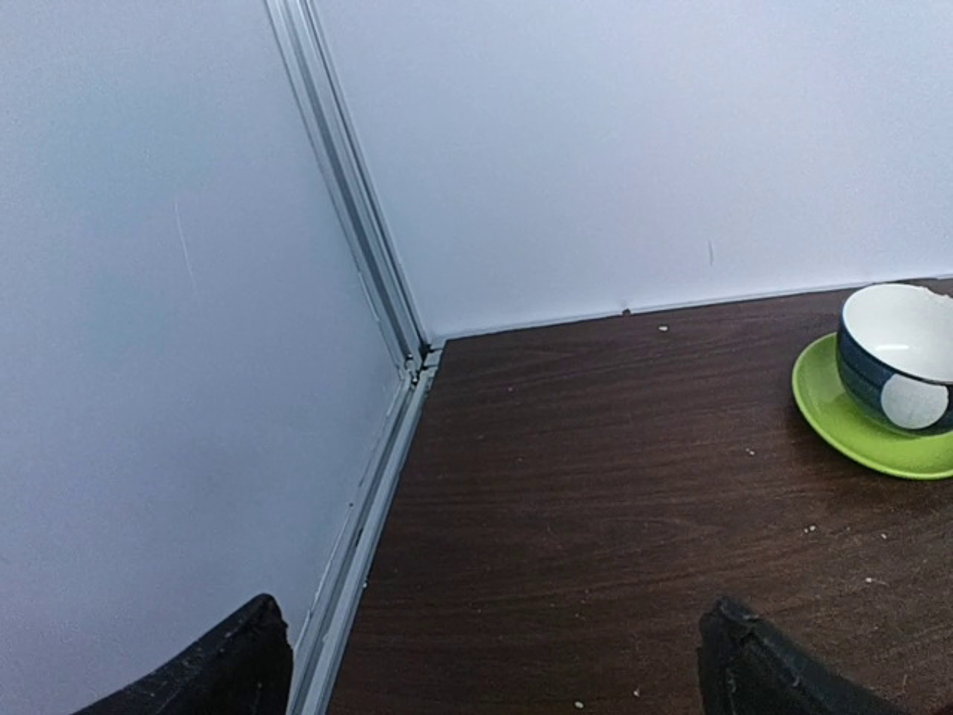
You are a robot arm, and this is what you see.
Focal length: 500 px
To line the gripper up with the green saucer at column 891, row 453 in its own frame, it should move 23.8 cm right and 5.3 cm down.
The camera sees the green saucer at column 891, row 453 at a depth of 23.1 cm.
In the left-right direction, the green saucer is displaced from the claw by 23.8 cm right.
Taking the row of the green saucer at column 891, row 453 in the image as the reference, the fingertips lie below it.
